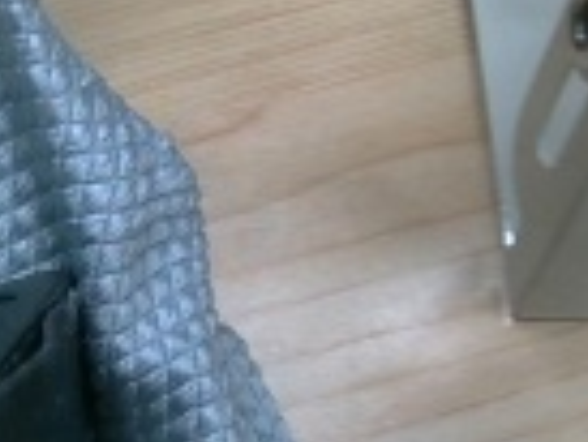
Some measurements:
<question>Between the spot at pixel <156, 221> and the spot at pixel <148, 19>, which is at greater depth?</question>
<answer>The spot at pixel <148, 19>.</answer>
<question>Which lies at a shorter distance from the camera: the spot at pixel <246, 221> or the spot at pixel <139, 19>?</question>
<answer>The spot at pixel <246, 221>.</answer>
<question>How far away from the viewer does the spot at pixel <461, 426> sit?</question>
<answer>About 12.5 cm.</answer>
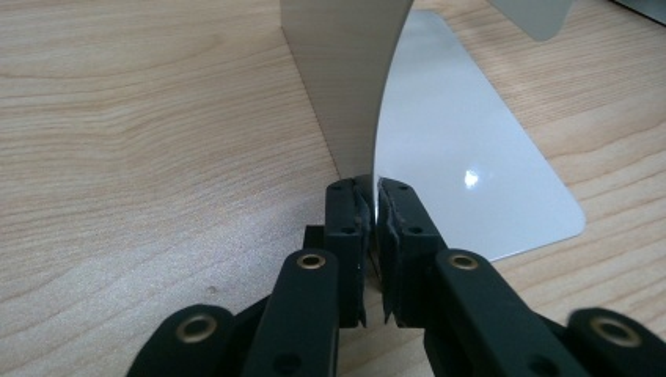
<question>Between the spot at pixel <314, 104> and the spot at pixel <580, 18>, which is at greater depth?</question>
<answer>The spot at pixel <580, 18>.</answer>
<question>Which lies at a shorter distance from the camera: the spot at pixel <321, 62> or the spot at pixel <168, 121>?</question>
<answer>The spot at pixel <321, 62>.</answer>
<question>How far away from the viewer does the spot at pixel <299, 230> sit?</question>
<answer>About 11.2 cm.</answer>
